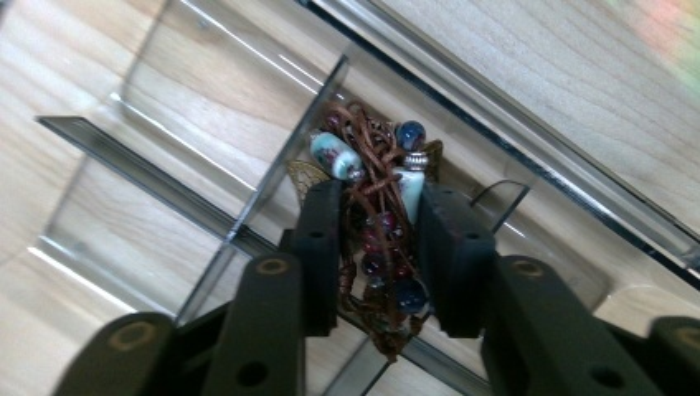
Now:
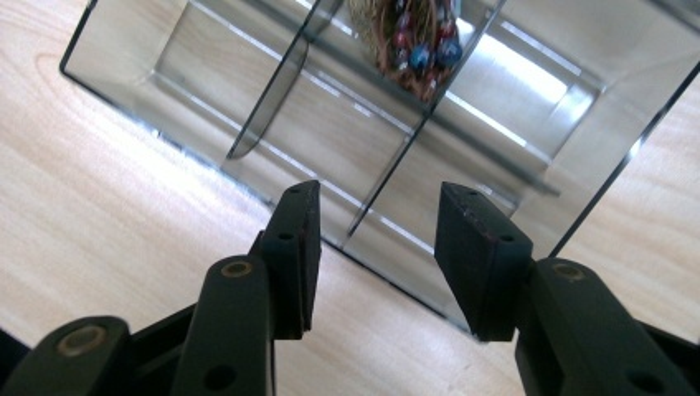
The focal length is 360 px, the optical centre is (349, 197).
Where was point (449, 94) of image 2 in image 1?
hidden
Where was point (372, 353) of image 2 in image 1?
out of view
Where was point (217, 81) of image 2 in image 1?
[128, 251]
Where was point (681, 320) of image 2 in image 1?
out of view
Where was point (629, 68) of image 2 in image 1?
[644, 267]
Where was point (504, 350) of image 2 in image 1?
out of view
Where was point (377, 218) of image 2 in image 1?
out of view
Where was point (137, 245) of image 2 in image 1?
out of view
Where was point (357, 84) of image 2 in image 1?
hidden
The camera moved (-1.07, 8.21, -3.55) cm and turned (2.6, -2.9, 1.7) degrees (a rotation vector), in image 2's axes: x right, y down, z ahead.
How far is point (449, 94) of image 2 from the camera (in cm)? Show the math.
In image 1: hidden, so can't triangulate
Depth by eye ≈ 16.0 cm
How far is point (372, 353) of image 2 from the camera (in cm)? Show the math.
In image 1: out of view, so can't triangulate
Depth by eye ≈ 18.1 cm
